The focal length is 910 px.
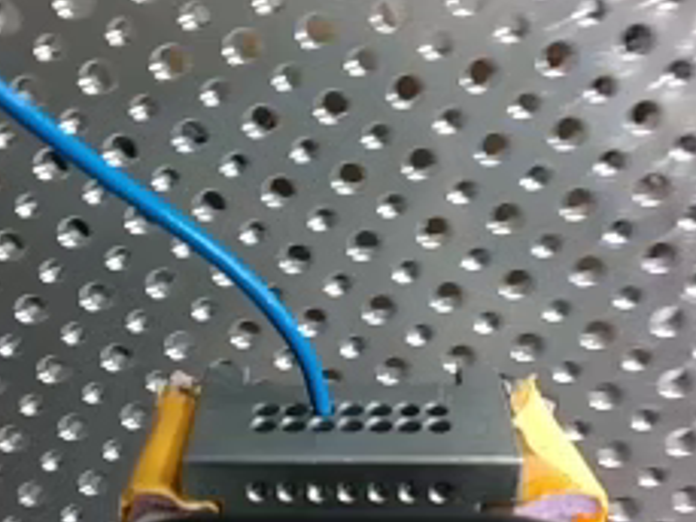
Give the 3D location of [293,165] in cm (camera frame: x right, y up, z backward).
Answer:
(-1.5, 2.6, -25.3)

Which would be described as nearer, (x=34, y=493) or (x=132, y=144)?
(x=132, y=144)

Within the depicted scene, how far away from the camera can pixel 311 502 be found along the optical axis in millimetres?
110

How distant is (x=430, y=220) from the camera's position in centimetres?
26.2

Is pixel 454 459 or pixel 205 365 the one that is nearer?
pixel 454 459

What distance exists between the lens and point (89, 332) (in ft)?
0.885

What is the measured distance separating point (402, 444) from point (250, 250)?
15.6 cm

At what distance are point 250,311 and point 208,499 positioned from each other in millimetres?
158

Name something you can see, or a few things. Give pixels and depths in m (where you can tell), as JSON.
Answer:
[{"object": "perforated table", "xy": [670, 204], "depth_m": 0.255}, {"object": "black connector", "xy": [354, 453], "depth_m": 0.109}, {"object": "blue cable", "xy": [74, 147]}]

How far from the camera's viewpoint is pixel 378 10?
24.1 centimetres

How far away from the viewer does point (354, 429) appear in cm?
11.6

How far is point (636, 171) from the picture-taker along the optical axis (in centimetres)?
25.2

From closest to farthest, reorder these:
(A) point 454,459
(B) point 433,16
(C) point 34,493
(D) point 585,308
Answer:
(A) point 454,459 → (B) point 433,16 → (D) point 585,308 → (C) point 34,493

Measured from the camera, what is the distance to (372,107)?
247 millimetres

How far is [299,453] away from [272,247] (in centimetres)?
15.4

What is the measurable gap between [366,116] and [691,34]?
0.283ft

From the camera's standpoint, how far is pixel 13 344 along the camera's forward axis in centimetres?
27.4

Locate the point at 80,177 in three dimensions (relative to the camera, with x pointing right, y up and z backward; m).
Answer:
(-0.075, 0.023, -0.255)
